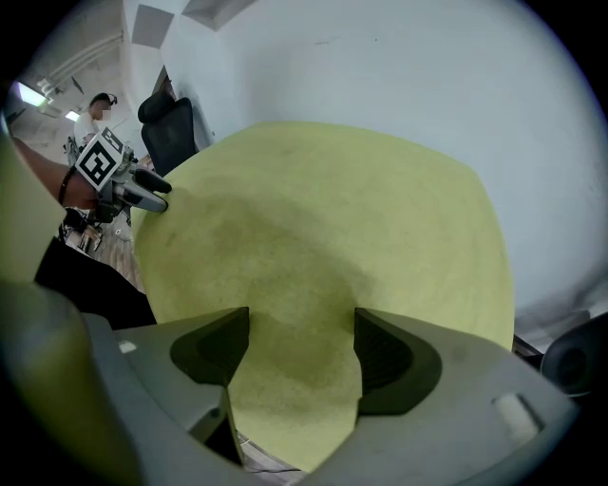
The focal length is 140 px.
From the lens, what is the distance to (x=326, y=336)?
0.310ft

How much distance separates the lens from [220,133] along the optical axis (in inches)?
25.26

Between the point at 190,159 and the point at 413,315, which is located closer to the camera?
the point at 413,315

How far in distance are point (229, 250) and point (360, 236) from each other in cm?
14.3

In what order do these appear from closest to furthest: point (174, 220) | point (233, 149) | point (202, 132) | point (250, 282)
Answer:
point (250, 282) < point (174, 220) < point (233, 149) < point (202, 132)

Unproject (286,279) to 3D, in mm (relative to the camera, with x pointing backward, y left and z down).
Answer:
(-125, 15, 36)

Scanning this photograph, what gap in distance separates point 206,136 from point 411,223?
1.01 m

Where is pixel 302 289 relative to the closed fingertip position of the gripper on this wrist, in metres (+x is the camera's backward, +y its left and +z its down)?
(-0.012, -0.006, -0.010)

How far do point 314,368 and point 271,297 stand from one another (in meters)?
0.07

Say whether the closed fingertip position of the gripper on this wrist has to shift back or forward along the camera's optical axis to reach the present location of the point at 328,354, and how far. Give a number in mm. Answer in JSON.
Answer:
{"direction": "back", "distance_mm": 20}

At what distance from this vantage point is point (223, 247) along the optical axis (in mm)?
153

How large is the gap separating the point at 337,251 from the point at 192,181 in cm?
34.6

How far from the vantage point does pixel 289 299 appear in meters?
0.11

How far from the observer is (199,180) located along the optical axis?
0.26m

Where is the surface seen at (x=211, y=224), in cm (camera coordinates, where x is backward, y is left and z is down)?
(-17.8, 12.8, -2.1)

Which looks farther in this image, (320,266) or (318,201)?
(318,201)

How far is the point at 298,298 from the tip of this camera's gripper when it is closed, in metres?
0.009

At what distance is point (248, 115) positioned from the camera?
62.2 cm

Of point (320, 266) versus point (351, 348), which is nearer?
point (351, 348)

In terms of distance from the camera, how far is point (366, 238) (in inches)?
5.48

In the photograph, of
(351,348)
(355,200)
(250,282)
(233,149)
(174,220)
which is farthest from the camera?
(233,149)

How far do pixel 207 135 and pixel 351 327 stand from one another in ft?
3.36

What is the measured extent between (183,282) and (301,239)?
143 millimetres

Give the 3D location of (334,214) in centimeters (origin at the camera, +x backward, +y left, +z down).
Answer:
(-16.2, -3.6, -2.9)

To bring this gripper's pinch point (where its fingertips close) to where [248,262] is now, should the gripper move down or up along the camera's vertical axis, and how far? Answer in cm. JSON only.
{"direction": "up", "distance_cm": 3.0}

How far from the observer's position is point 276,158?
0.870ft

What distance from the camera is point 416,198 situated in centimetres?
16.6
